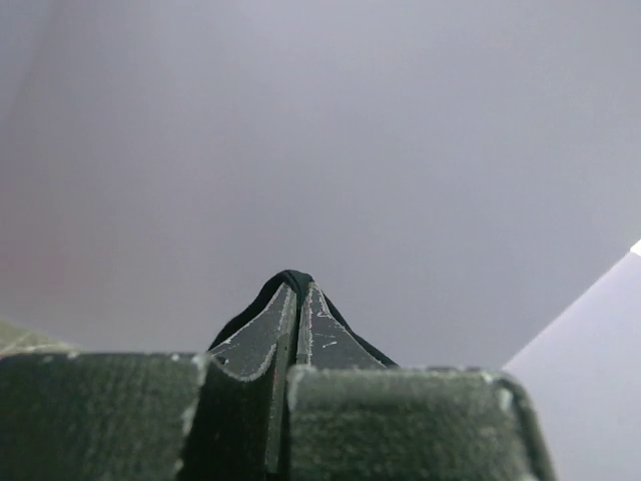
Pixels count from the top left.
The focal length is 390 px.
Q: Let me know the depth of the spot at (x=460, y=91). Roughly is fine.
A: 70 centimeters
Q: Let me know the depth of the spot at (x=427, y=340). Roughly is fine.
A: 96 centimeters
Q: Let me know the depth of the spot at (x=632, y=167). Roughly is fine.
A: 82 centimeters
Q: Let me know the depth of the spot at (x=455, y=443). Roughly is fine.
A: 3 centimeters
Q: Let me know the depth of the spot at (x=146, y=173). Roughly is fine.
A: 69 centimeters
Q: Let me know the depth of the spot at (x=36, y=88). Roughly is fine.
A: 61 centimeters
